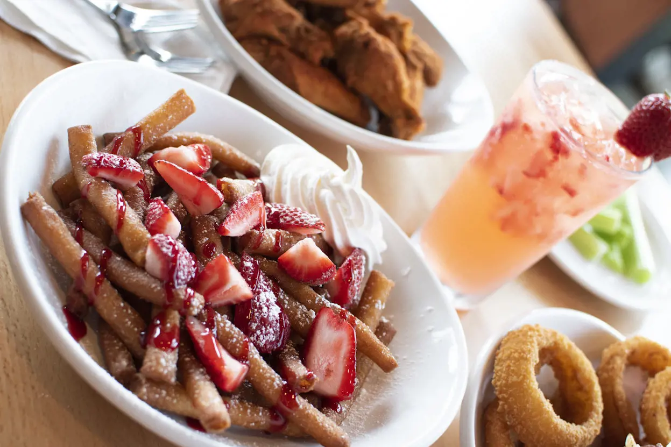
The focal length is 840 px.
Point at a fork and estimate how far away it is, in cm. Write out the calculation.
Pixel: (159, 54)
Edges: (121, 41), (204, 70)
Apparent size = sqrt((204 - 121)**2 + (70 - 41)**2) = 88 px
Actual size ~ 5.5 cm
Depth = focal length * actual size / apparent size = 840 * 5.5 / 88 = 52.5 cm
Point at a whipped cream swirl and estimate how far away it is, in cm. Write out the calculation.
Pixel: (326, 197)
Edges: (273, 149), (386, 248)
Apparent size = sqrt((386 - 273)**2 + (248 - 149)**2) = 150 px
Actual size ~ 8.1 cm
Depth = focal length * actual size / apparent size = 840 * 8.1 / 150 = 45.4 cm
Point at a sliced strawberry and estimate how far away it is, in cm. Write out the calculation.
Pixel: (261, 311)
Edges: (246, 253), (272, 351)
Apparent size = sqrt((272 - 246)**2 + (351 - 253)**2) = 101 px
Actual size ~ 4.6 cm
Depth = focal length * actual size / apparent size = 840 * 4.6 / 101 = 38.3 cm
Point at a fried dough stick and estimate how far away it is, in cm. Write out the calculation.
Pixel: (188, 409)
Edges: (130, 387), (304, 435)
Apparent size = sqrt((304 - 130)**2 + (435 - 387)**2) = 180 px
Actual size ~ 7.3 cm
Depth = focal length * actual size / apparent size = 840 * 7.3 / 180 = 34.1 cm
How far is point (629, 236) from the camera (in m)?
0.649
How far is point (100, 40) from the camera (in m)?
0.505
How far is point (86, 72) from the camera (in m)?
0.402
